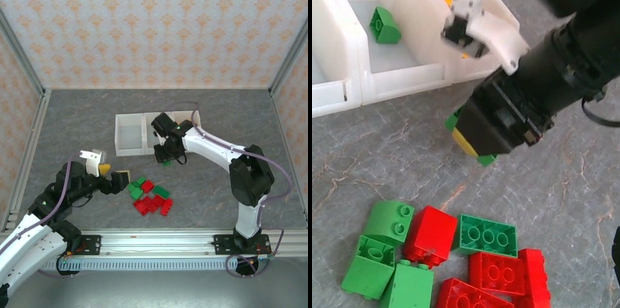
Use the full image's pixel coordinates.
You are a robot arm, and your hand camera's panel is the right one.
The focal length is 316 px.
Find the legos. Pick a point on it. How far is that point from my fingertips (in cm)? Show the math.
Where the fingertips would meet: at (457, 242), depth ≈ 9.4 cm
Legos: at (505, 274), depth ≈ 29.3 cm
Forward = object depth − fingertip depth = 29.3 − 9.4 = 19.9 cm
Right of the fingertips ≈ 4.8 cm
Down from the fingertips ≈ 10.3 cm
Straight-line distance = √(forward² + right² + down²) = √(19.9² + 4.8² + 10.3²) = 22.9 cm
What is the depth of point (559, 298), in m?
0.326
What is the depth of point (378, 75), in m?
0.311
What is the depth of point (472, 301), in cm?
26.4
